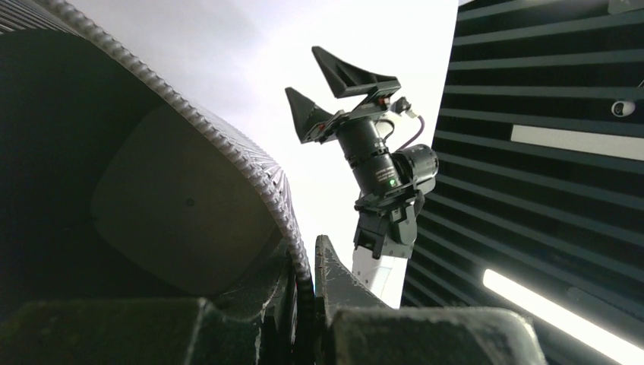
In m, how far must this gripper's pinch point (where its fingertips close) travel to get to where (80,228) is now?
0.134

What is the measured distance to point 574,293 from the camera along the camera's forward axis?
1.565m

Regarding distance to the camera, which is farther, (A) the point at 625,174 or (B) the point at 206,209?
(A) the point at 625,174

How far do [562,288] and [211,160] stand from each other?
196.3cm

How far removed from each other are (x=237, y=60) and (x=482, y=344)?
63.5cm

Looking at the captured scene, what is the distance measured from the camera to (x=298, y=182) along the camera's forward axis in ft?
2.301

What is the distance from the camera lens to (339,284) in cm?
8.8

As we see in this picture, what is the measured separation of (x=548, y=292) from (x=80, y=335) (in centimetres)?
207.0

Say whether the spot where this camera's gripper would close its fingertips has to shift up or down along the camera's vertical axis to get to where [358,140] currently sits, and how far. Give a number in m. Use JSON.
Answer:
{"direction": "up", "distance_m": 0.085}

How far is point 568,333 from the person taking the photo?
5.186 ft

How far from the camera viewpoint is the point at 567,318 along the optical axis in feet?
5.192

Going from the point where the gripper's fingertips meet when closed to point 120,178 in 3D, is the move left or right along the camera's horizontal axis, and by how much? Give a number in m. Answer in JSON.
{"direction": "left", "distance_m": 0.114}

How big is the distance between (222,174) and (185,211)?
0.101ft

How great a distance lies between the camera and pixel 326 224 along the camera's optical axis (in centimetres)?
75.7

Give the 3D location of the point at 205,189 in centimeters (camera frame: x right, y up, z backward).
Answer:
(-7.1, -0.2, -19.0)

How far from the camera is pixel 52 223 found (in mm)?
169

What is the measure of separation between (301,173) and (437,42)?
476mm

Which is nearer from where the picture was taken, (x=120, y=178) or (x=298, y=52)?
(x=120, y=178)

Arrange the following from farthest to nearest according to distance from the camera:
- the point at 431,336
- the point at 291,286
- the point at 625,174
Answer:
the point at 625,174
the point at 291,286
the point at 431,336

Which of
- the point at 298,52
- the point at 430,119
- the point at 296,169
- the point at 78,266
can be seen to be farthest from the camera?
the point at 430,119

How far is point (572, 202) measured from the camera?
59.51 inches

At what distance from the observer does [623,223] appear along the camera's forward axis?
1.371m

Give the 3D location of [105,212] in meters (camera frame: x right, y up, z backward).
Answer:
(-0.129, -0.015, -0.189)

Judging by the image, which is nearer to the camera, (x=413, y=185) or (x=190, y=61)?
(x=413, y=185)

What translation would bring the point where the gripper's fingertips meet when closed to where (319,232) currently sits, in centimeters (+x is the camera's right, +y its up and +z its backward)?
(-0.9, -8.1, -60.0)

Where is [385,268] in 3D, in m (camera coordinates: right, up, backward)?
(0.080, -0.112, -0.444)
